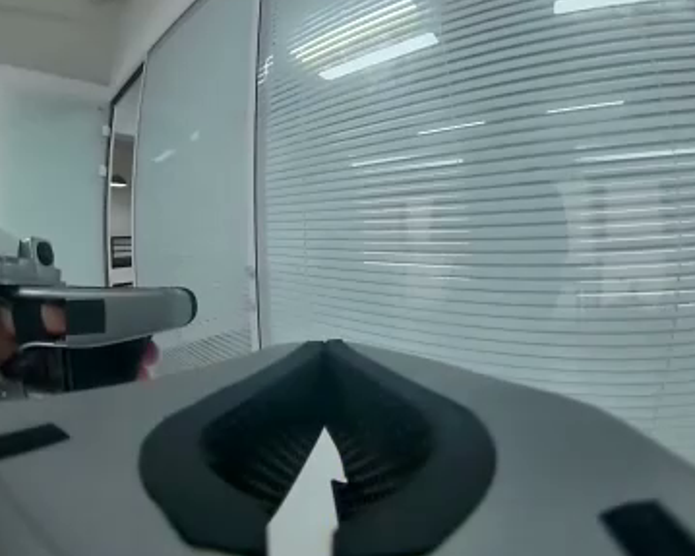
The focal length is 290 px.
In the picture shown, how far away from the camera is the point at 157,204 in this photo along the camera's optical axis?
1.11 m

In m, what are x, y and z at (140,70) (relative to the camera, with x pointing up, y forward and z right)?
(1.208, 1.232, -1.288)

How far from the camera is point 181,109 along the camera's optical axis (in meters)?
0.92

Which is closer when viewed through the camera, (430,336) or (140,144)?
(430,336)

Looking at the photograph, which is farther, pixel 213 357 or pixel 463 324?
pixel 213 357

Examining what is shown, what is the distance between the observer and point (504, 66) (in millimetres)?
378

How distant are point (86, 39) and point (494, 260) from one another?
3084 mm

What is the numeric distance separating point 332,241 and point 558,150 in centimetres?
46.5

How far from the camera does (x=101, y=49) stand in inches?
55.34

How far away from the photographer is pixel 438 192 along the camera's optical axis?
19.47 inches

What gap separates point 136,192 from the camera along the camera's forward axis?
1.25 meters

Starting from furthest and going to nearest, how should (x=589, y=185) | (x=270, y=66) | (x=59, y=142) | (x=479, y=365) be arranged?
1. (x=59, y=142)
2. (x=270, y=66)
3. (x=479, y=365)
4. (x=589, y=185)

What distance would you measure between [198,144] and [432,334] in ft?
3.10

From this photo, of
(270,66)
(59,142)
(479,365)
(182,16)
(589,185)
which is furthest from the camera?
(59,142)

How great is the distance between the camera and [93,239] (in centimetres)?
173.2

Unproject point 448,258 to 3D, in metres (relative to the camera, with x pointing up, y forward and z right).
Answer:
(0.030, 0.512, 0.178)

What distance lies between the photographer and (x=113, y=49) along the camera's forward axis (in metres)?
1.47

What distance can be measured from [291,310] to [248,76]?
2.251 feet

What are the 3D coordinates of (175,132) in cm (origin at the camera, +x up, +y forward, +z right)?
(56.1, 96.3, -70.5)

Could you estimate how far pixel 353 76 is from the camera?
0.53 m

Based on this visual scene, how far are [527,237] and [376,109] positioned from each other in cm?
37.0

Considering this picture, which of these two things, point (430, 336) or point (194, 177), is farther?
point (194, 177)

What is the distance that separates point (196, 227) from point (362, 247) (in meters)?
0.67
